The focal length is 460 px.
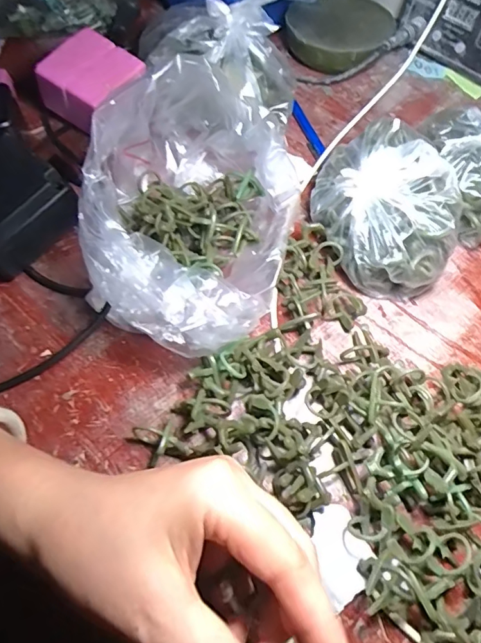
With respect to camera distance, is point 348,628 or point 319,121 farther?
point 319,121

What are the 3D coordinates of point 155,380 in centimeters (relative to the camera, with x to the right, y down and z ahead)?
(-5.6, 3.8, 32.0)

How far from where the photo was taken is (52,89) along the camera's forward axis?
37.5 centimetres

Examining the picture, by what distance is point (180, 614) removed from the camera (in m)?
0.18

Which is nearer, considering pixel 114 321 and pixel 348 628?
pixel 348 628

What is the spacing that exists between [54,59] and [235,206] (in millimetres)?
205

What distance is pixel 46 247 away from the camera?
0.36m

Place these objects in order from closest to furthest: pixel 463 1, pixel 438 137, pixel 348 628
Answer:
pixel 348 628 → pixel 438 137 → pixel 463 1

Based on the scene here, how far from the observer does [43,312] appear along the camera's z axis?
340 mm

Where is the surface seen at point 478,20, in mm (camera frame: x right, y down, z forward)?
(225, -284, 392)

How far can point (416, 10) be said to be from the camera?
16.67 inches

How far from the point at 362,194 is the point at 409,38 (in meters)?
0.24

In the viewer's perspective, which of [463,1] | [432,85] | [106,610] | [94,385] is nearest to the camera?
[106,610]

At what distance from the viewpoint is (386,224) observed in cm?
30.4

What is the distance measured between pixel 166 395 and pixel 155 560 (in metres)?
0.13

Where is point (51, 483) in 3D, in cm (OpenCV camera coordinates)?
(-8.4, 7.1, 22.2)

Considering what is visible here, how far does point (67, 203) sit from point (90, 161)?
5.7 cm

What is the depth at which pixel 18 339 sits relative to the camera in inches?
13.04

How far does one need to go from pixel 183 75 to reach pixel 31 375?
8.84 inches

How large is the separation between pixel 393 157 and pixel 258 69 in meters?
0.16

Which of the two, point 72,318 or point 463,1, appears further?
point 463,1

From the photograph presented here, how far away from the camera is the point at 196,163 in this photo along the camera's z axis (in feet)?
1.22

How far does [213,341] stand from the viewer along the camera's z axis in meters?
0.29
